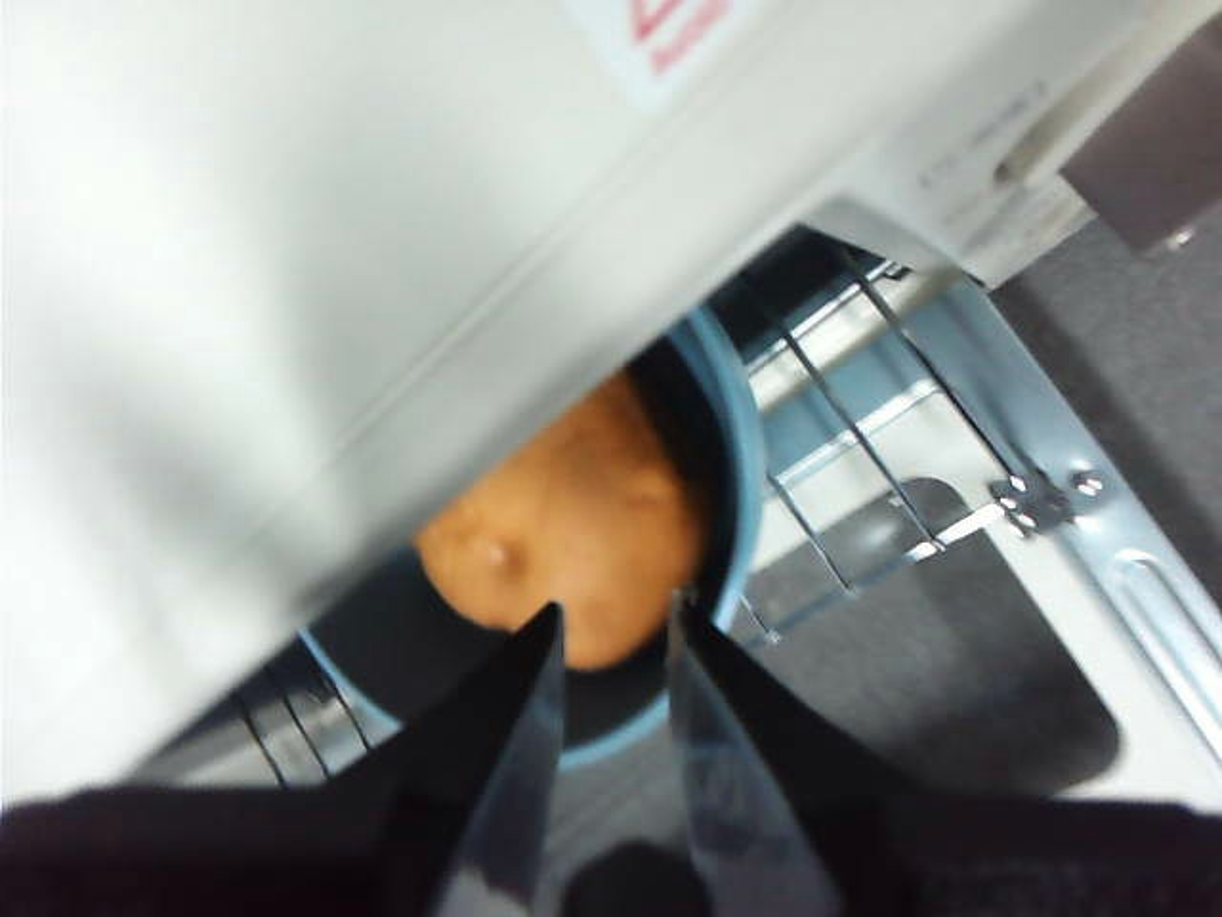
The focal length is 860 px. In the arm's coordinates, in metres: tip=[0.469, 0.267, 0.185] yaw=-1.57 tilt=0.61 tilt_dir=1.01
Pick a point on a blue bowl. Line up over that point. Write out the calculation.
Blue bowl: pixel (741, 459)
Going straight down, the gripper lands at: (713, 585)
Offset right in the picture ≈ 0.005 m
Offset up in the picture ≈ 0.024 m
Picture right, in the arm's axes = (cos(yaw), sin(yaw)) = (cos(-1.57), sin(-1.57)) = (0.001, -1.000)
Picture up, in the arm's axes = (-sin(yaw), cos(yaw)) = (1.000, 0.001)
Move = offset right × picture right + offset up × picture up = 0.005 × (0.001, -1.000) + 0.024 × (1.000, 0.001) = (0.024, -0.005) m
New position = tip + move = (0.469, 0.267) + (0.024, -0.005) = (0.493, 0.262) m
Length of the move = √(0.024² + (-0.005)²) = 0.025 m
Lined up before moving (within 0.02 m)? 0.025 ≥ 0.02, so no
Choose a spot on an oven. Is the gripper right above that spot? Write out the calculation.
Oven: pixel (287, 249)
Going straight down, the gripper lands at: (713, 585)
Offset right in the picture ≈ -0.014 m
Offset up in the picture ≈ 0.050 m
Picture right, in the arm's axes = (cos(yaw), sin(yaw)) = (cos(-1.57), sin(-1.57)) = (0.001, -1.000)
Picture up, in the arm's axes = (-sin(yaw), cos(yaw)) = (1.000, 0.001)
Move = offset right × picture right + offset up × picture up = -0.014 × (0.001, -1.000) + 0.050 × (1.000, 0.001) = (0.050, 0.014) m
New position = tip + move = (0.469, 0.267) + (0.050, 0.014) = (0.519, 0.281) m
Length of the move = √(0.050² + 0.014²) = 0.052 m
Lined up (within 0.02 m)? 0.052 ≥ 0.02, so no
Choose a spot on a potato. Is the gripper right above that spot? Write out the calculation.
Potato: pixel (573, 524)
Going straight down, the gripper lands at: (713, 585)
Offset right in the picture ≈ -0.026 m
Offset up in the picture ≈ 0.010 m
Picture right, in the arm's axes = (cos(yaw), sin(yaw)) = (cos(-1.57), sin(-1.57)) = (0.001, -1.000)
Picture up, in the arm's axes = (-sin(yaw), cos(yaw)) = (1.000, 0.001)
Move = offset right × picture right + offset up × picture up = -0.026 × (0.001, -1.000) + 0.010 × (1.000, 0.001) = (0.010, 0.026) m
New position = tip + move = (0.469, 0.267) + (0.010, 0.026) = (0.479, 0.293) m
Length of the move = √(0.010² + 0.026²) = 0.028 m
Lined up (within 0.02 m)? 0.028 ≥ 0.02, so no
